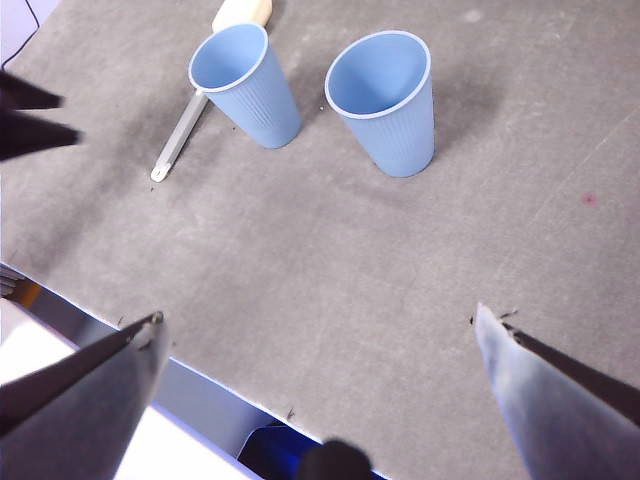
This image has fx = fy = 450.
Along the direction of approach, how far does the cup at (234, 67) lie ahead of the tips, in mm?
The forward distance from the fingertips along the tool axis to the cup at (234, 67) is 373 mm.
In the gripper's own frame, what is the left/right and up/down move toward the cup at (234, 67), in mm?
To line the gripper up with the cup at (234, 67) in its own frame, it should move 93 mm left and 68 mm up.
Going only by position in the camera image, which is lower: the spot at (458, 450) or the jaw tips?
In the camera image, the spot at (458, 450) appears lower than the jaw tips.
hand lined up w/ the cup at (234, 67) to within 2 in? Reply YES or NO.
NO
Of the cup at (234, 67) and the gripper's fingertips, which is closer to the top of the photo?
The cup at (234, 67) is closer to the top edge than the gripper's fingertips.
